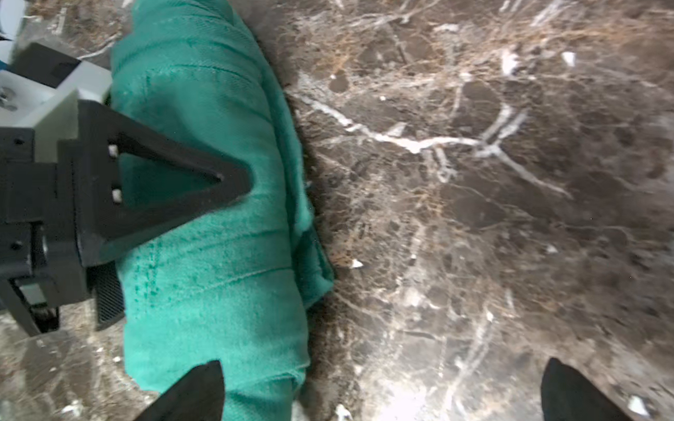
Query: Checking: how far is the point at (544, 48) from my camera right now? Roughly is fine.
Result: Around 18cm.
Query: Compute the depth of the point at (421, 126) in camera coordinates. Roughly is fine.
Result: About 21cm.
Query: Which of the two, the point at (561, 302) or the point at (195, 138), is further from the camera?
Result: That's the point at (195, 138).
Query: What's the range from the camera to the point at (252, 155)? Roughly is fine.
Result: The camera is 21cm from the point at (252, 155).
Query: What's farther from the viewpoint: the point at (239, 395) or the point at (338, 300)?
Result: The point at (338, 300) lies farther out.
